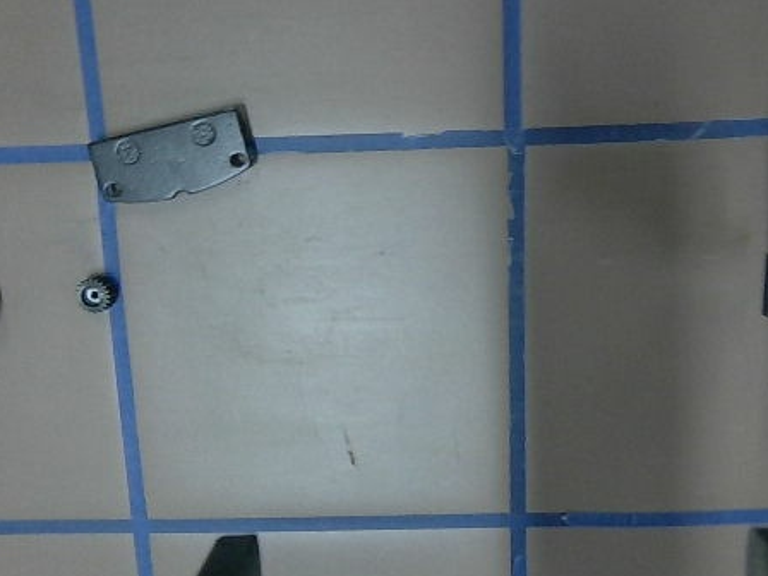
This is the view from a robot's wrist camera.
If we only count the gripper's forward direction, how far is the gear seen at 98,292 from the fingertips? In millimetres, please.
310 mm in the pointing direction.

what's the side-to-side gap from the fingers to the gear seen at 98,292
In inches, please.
Roughly 8.4 in to the left.

